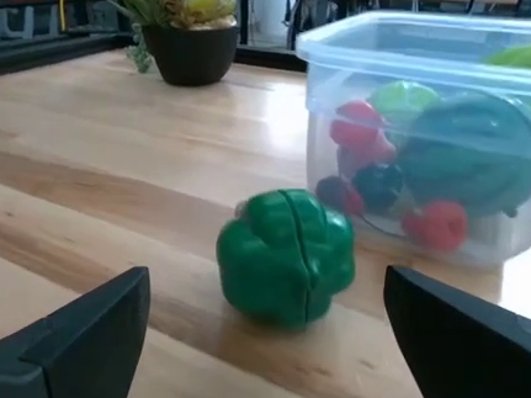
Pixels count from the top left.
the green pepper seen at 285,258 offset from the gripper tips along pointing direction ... 0.6 in
